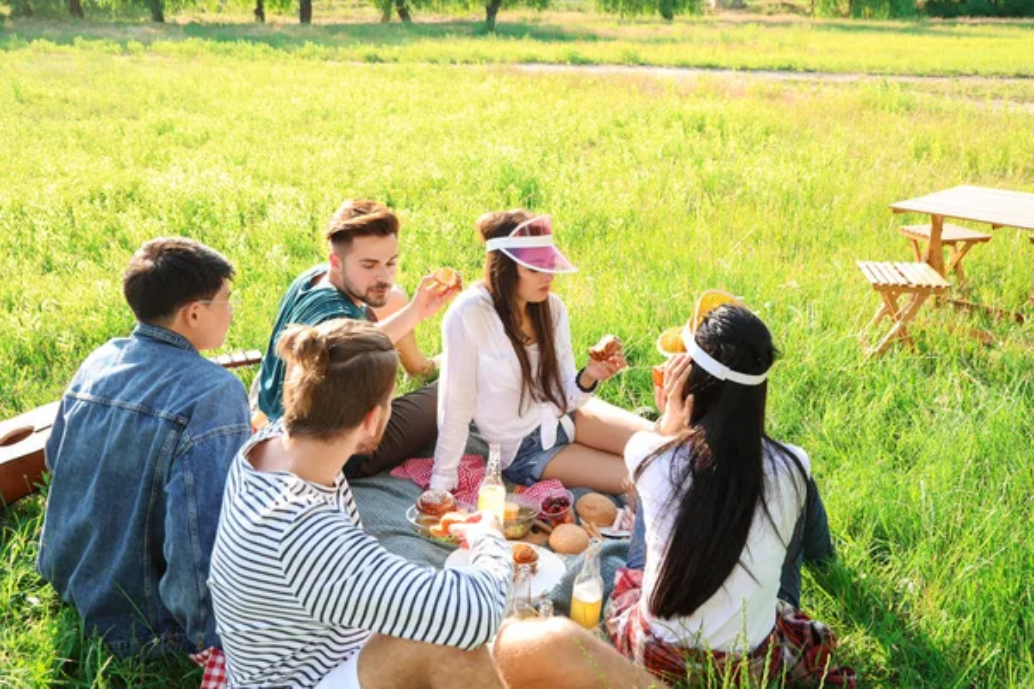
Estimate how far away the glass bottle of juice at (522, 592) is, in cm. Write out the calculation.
Edge pixels: (519, 564), (523, 619)
True span ≈ 21.1 cm
Apparent span = √((523 − 519)² + (619 − 564)²) = 55 px
Focal length ≈ 900 px
Depth = focal length × true span ÷ apparent span = 900 × 21.1 ÷ 55 = 345.3 cm
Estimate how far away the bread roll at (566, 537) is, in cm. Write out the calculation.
Edge pixels: (548, 539), (590, 539)
True span ≈ 18.6 cm
Apparent span = 590 − 548 = 42 px
Depth = focal length × true span ÷ apparent span = 900 × 18.6 ÷ 42 = 398.6 cm
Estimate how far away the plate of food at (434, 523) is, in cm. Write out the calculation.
Edge pixels: (404, 512), (468, 512)
True span ≈ 29.6 cm
Apparent span = 468 − 404 = 64 px
Depth = focal length × true span ÷ apparent span = 900 × 29.6 ÷ 64 = 416.2 cm
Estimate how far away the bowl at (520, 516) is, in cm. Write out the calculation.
Edge pixels: (515, 493), (515, 539)
True span ≈ 20.9 cm
Apparent span = 539 − 493 = 46 px
Depth = focal length × true span ÷ apparent span = 900 × 20.9 ÷ 46 = 408.9 cm
